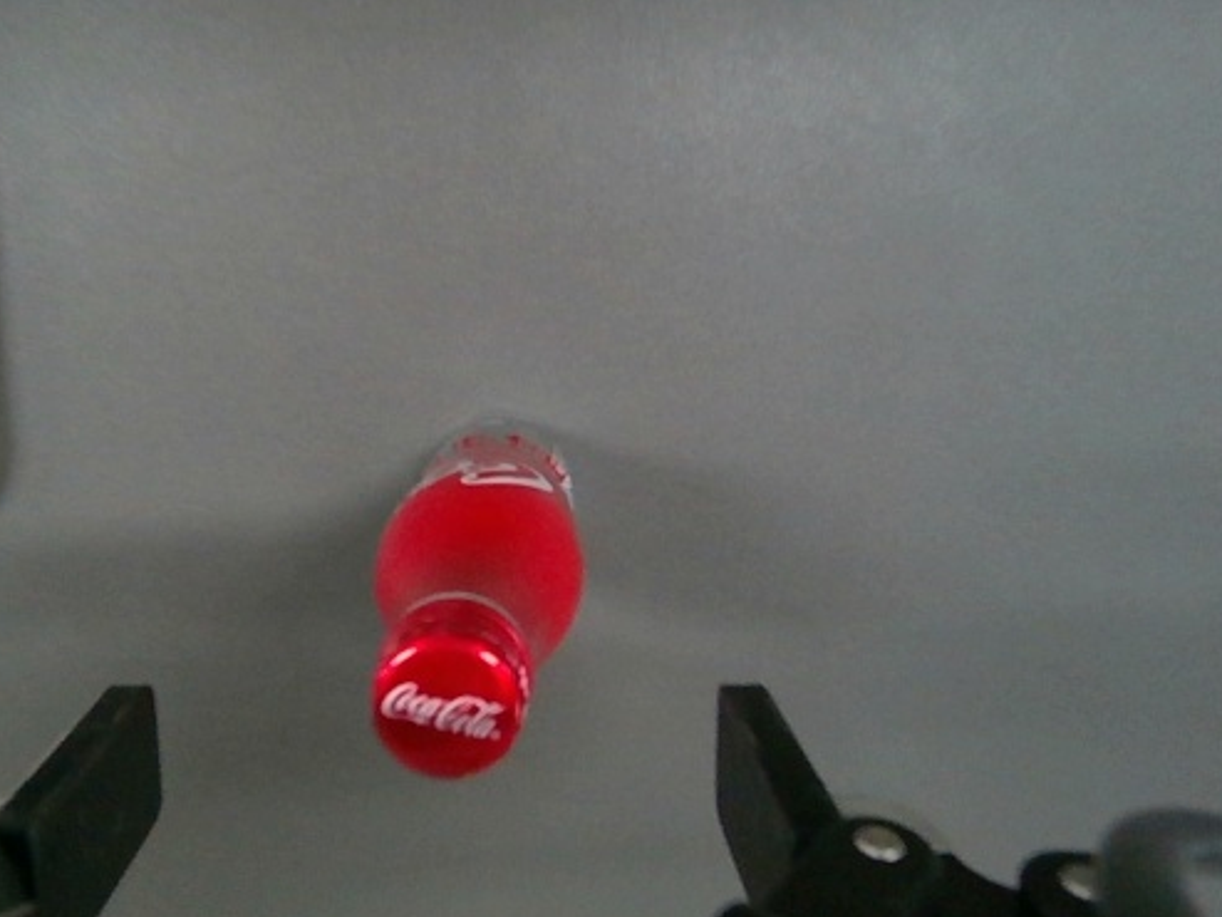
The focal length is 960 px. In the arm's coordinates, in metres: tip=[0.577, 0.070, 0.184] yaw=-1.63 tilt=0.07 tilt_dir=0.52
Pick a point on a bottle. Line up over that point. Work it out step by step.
Bottle: at (479, 558)
Going straight down, the gripper lands at: (429, 696)
Offset right in the image: about 0.006 m
Offset up in the image: about 0.011 m
Image right, in the arm's axes = (cos(yaw), sin(yaw)) = (cos(-1.63), sin(-1.63)) = (-0.059, -0.998)
Image up, in the arm's axes = (-sin(yaw), cos(yaw)) = (0.998, -0.059)
Move = offset right * image right + offset up * image up = 0.006 * (-0.059, -0.998) + 0.011 * (0.998, -0.059) = (0.011, -0.007) m
New position = tip + move = (0.577, 0.070) + (0.011, -0.007) = (0.588, 0.063) m
Length of the move = sqrt(0.011^2 + (-0.007)^2) = 0.013 m
Lined up already (within 0.02 m)? 0.013 < 0.02, so yes
